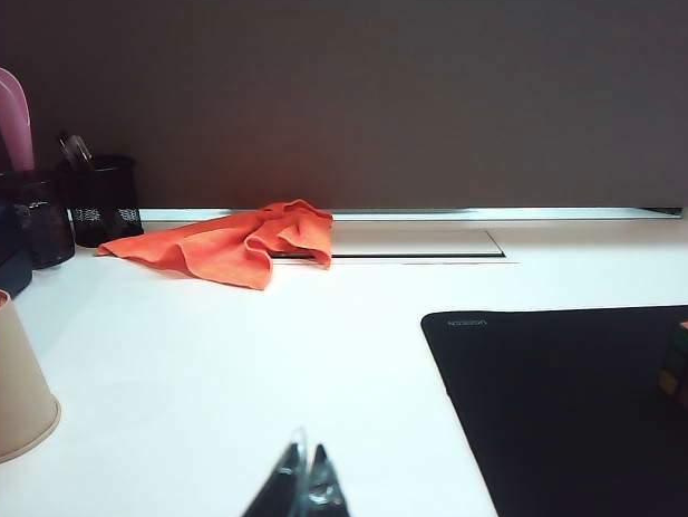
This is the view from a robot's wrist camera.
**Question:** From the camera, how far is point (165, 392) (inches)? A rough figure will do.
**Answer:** 15

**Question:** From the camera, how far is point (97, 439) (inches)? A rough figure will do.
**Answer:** 13

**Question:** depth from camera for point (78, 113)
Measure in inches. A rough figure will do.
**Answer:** 26

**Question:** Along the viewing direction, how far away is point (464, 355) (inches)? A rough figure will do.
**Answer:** 16

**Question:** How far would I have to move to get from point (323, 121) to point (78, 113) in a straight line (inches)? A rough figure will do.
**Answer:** 13

